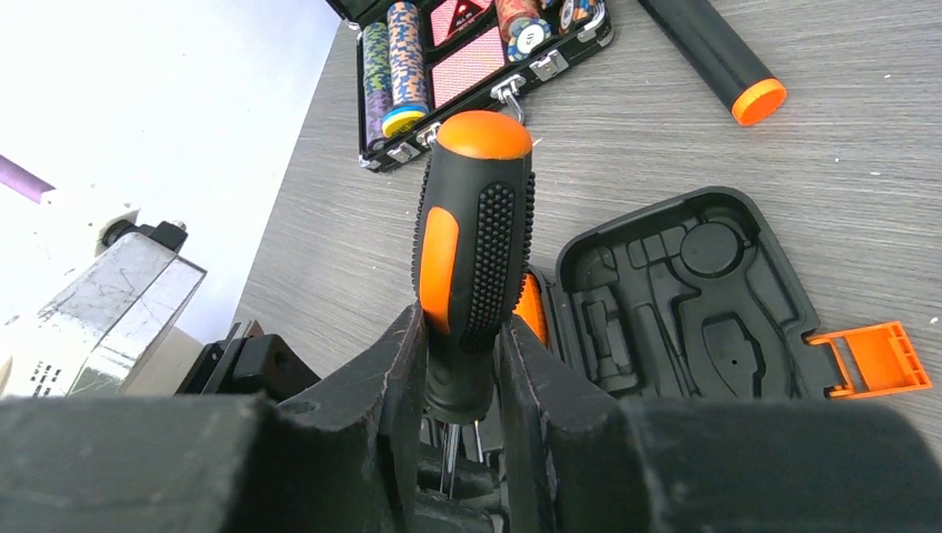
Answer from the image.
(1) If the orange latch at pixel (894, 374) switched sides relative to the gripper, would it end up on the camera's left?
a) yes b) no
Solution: a)
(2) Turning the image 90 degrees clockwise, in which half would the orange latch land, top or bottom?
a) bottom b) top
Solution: a)
